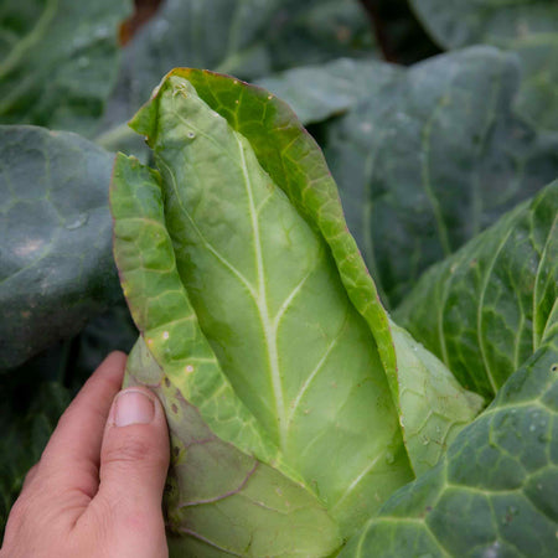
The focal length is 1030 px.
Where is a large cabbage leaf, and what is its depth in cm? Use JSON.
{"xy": [264, 330], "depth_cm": 32.8}
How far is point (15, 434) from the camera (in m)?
0.427
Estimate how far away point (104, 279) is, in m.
0.384
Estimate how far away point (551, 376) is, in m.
0.310
